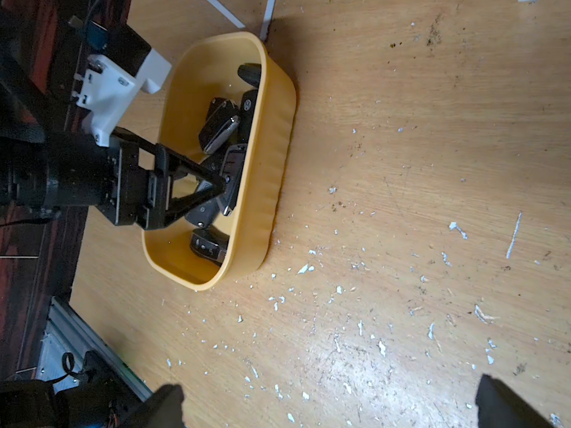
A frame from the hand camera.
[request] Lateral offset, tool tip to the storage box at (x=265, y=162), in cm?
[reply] Left 5.9 centimeters
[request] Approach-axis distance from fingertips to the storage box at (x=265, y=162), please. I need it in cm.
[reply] 23.9 centimeters
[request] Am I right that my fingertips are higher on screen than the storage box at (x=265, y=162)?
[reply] No
